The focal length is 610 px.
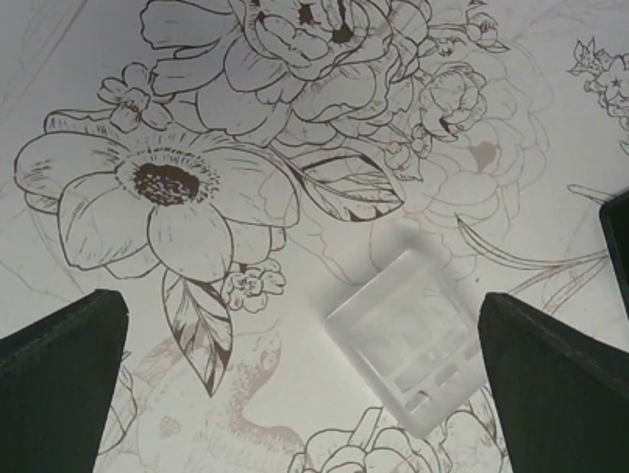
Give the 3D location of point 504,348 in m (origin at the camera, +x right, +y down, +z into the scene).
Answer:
(0.041, 0.024, 0.132)

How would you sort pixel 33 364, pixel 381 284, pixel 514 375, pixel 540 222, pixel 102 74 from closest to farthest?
pixel 33 364 < pixel 514 375 < pixel 102 74 < pixel 381 284 < pixel 540 222

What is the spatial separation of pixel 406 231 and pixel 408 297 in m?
0.028

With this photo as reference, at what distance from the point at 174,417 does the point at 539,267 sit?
167 mm

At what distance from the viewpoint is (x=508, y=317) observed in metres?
0.131

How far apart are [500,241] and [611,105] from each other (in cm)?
7.9

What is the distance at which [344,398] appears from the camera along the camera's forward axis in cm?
25.3

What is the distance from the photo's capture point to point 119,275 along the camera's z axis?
0.722ft

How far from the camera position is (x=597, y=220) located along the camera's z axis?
0.903ft

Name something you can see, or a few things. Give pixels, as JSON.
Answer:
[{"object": "small clear square plastic cover", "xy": [411, 339]}]

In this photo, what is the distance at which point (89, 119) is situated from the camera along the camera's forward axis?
20.9 cm

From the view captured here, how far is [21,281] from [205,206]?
6.9 centimetres

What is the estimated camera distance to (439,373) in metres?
0.242

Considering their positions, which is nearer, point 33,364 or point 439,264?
point 33,364

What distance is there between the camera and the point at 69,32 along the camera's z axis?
203 millimetres

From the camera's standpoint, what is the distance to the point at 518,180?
261 millimetres

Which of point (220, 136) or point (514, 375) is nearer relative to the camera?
point (514, 375)

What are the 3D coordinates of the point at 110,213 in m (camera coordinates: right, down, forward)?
(-0.073, -0.008, 0.216)
